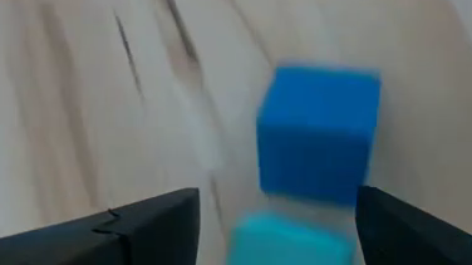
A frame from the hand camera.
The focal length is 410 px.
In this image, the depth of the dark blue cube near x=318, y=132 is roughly 10 cm.
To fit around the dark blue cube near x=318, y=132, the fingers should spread 3 cm.
